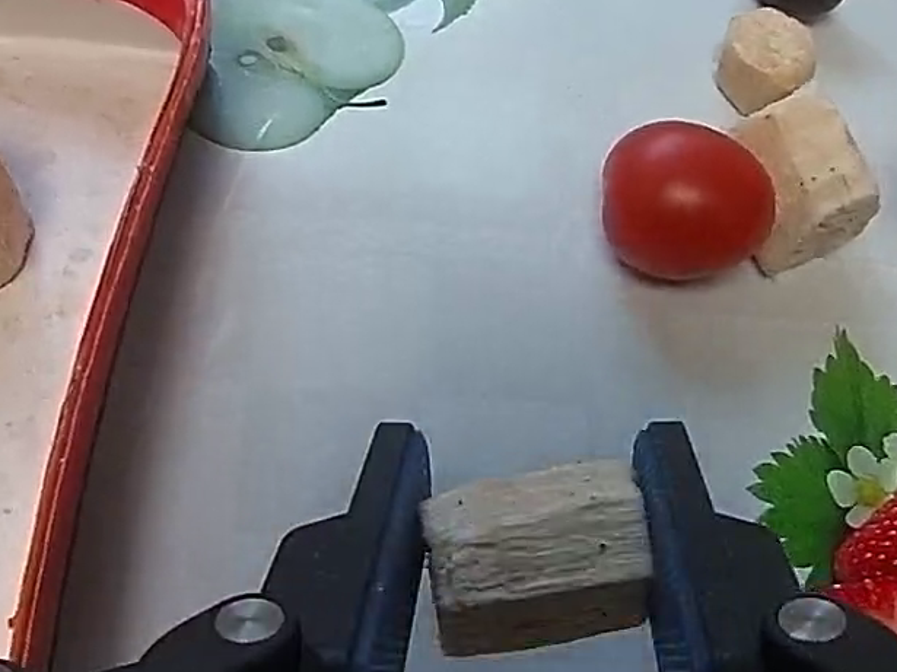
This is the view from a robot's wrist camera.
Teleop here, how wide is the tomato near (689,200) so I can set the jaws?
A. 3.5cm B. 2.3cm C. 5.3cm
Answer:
A. 3.5cm
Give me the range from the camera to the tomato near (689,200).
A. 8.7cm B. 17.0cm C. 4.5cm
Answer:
B. 17.0cm
